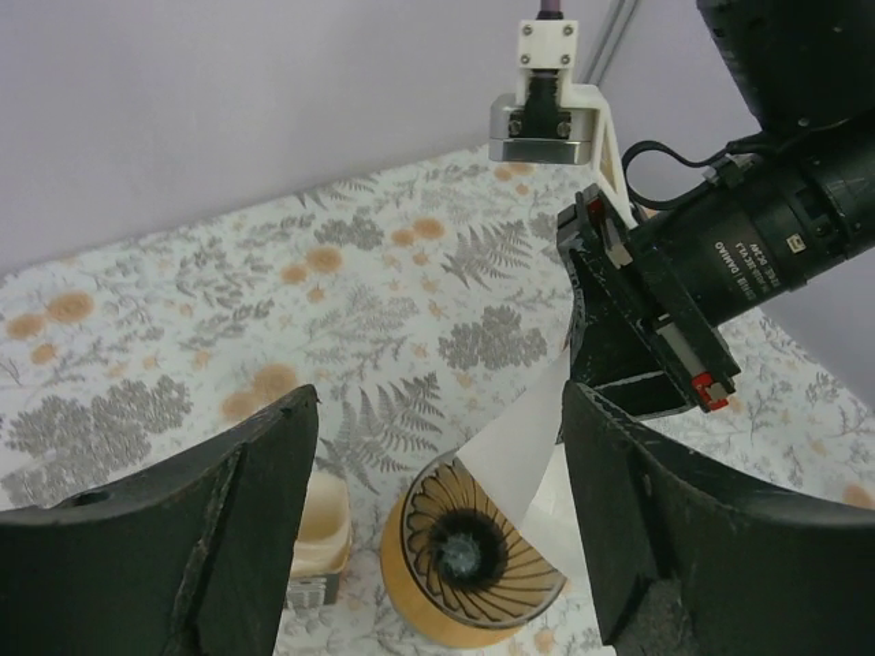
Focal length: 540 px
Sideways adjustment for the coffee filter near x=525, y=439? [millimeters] Right by 41 millimeters
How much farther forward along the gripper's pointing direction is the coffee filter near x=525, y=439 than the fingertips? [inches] 1.9 inches
